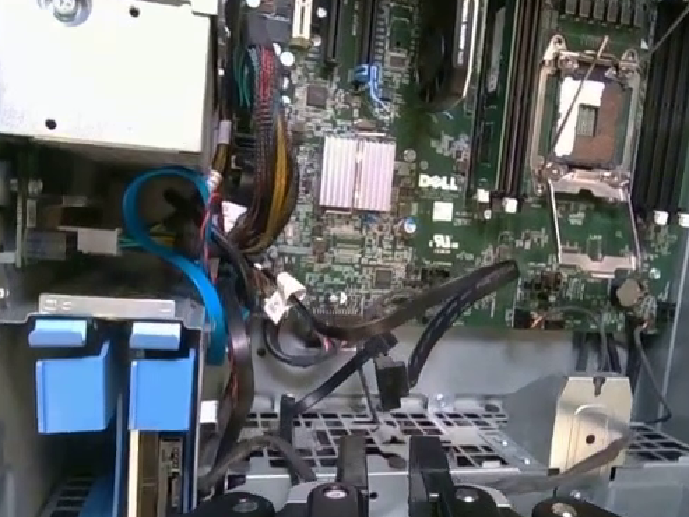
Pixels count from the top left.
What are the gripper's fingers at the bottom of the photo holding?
The gripper doesn't appear to be holding anything between its fingers.
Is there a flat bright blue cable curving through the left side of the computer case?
Yes, a flat bright blue cable curves through the left side of the case.
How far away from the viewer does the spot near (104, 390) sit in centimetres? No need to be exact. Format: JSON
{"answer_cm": 19}
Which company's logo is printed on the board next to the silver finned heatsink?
The Dell logo is printed on the board next to the heatsink.
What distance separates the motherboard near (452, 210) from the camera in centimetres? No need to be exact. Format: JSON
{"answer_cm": 36}
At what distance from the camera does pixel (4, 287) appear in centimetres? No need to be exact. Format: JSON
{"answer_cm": 19}
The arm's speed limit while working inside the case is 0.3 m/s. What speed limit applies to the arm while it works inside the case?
The arm's speed limit inside the case is 0.3 m/s.
